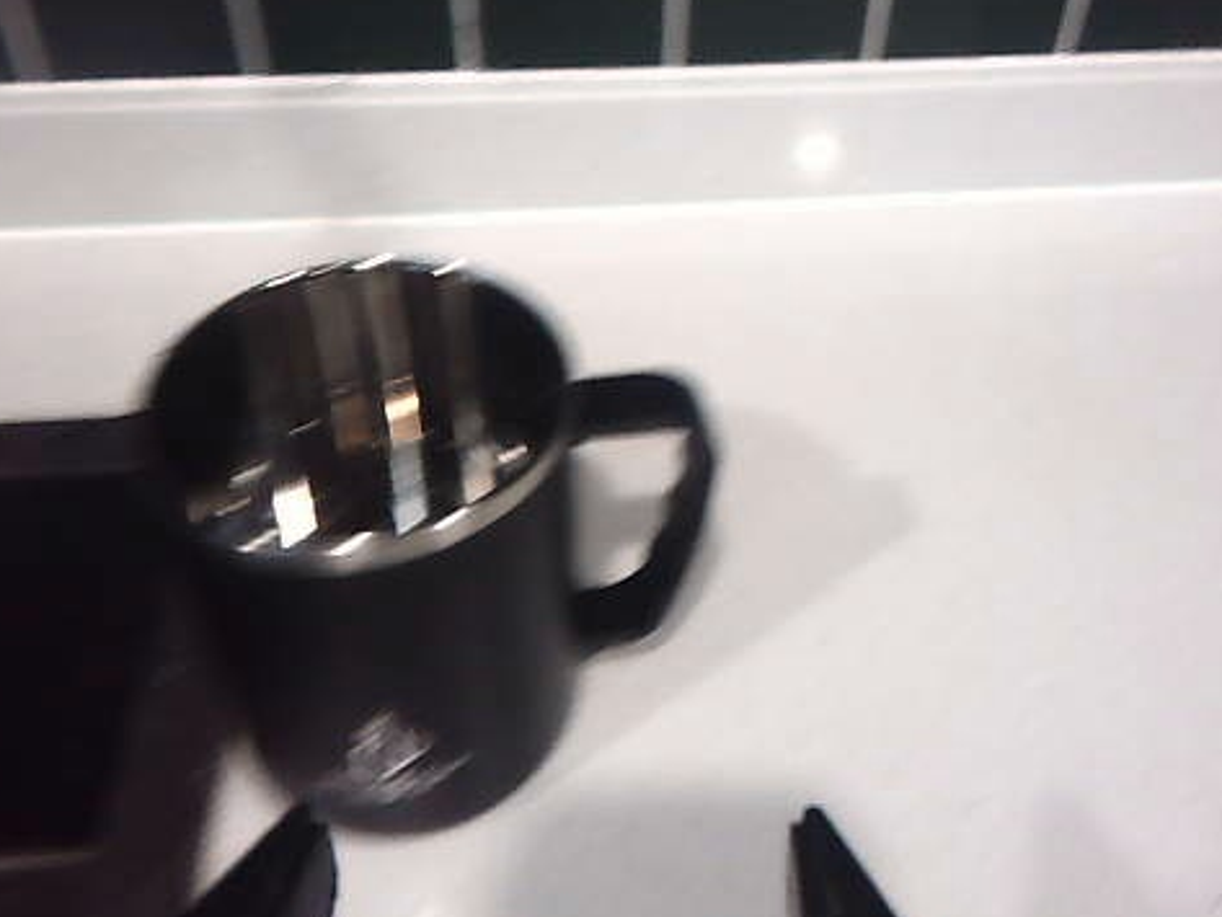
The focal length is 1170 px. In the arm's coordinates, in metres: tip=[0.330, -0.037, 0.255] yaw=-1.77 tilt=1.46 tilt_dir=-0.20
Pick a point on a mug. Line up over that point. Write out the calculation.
Mug: pixel (365, 424)
Spot straight below the gripper: below the image
Error right in the image ≈ -0.068 m
Error up in the image ≈ 0.163 m
Image right, in the arm's axes = (cos(yaw), sin(yaw)) = (cos(-1.77), sin(-1.77)) = (-0.198, -0.980)
Image up, in the arm's axes = (-sin(yaw), cos(yaw)) = (0.980, -0.198)
Move = error right × image right + error up × image up = -0.068 × (-0.198, -0.980) + 0.163 × (0.980, -0.198) = (0.173, 0.034) m
New position = tip + move = (0.330, -0.037) + (0.173, 0.034) = (0.503, -0.003) m
Distance to move = √(0.173² + 0.034²) = 0.176 m
Lined up before the move (within 0.02 m)? 0.176 ≥ 0.02, so no
